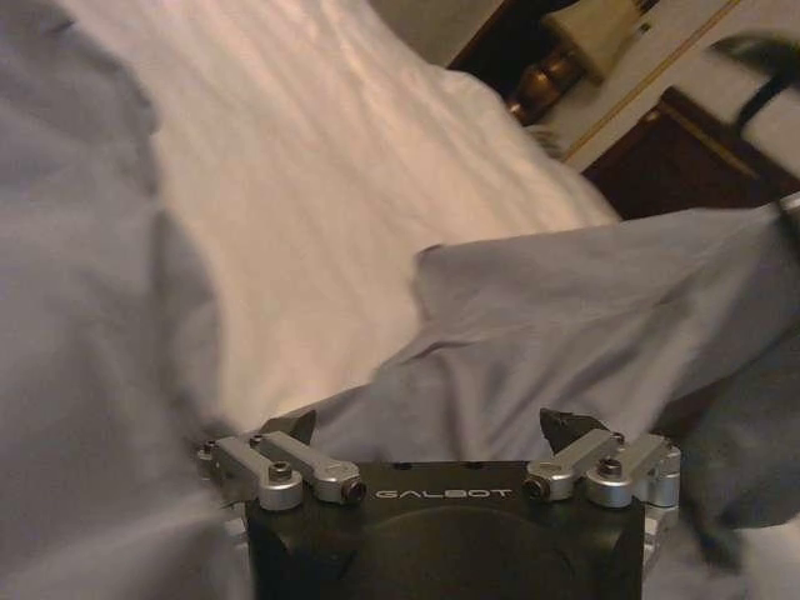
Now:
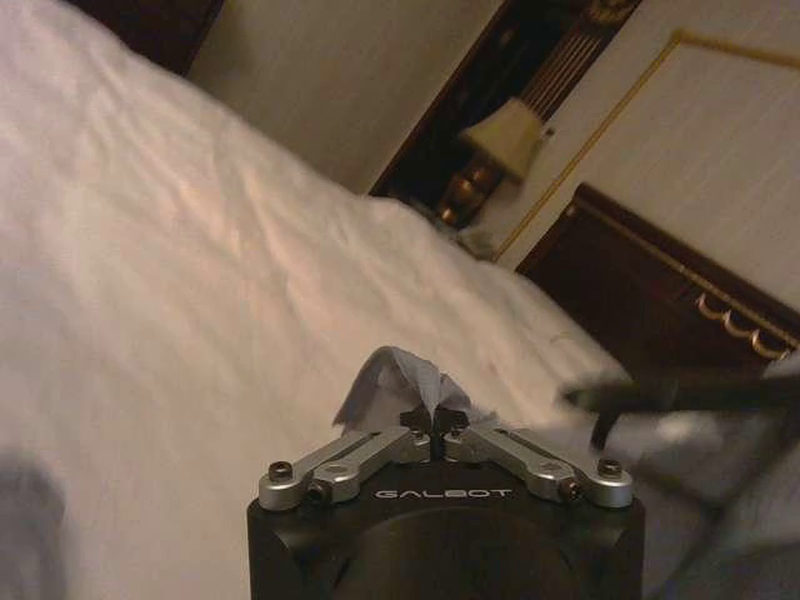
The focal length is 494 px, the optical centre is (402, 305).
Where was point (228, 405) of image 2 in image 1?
[308, 149]
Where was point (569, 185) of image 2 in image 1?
[655, 89]
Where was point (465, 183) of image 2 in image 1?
[541, 76]
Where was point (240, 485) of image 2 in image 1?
[320, 209]
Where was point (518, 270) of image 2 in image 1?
[584, 173]
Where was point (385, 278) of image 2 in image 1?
[455, 130]
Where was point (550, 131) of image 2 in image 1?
[645, 26]
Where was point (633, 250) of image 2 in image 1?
[714, 164]
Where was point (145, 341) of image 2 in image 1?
[231, 69]
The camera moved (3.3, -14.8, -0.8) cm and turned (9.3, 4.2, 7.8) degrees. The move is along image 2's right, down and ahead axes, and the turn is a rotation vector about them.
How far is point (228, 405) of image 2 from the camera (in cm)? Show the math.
In image 1: (308, 149)
Lens distortion: small
Without the rotation = (308, 149) rotated by (-9.3, -4.2, -7.8) degrees = (259, 248)
Shift in y = 248 − 405 = -157 px
Pixels from centre = 248 − 305 = -57 px
Depth = (focal length × move down − pixels from centre × move ahead) ÷ shift = (494 × (-14.8) − (-57) × (-0.8)) ÷ (-157) = (-7311.2 − 45.6) ÷ (-157) = -7356.8 ÷ (-157) = 46.9 cm
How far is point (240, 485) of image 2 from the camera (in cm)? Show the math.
In image 1: (320, 209)
Lens distortion: small
Without the rotation = (320, 209) rotated by (-9.3, -4.2, -7.8) degrees = (277, 304)
Shift in y = 304 − 485 = -181 px
Pixels from centre = 304 − 305 = -1 px
Depth = (focal length × move down − pixels from centre × move ahead) ÷ shift = (494 × (-14.8) − (-1) × (-0.8)) ÷ (-181) = (-7311.2 − 0.8) ÷ (-181) = -7312 ÷ (-181) = 40.4 cm
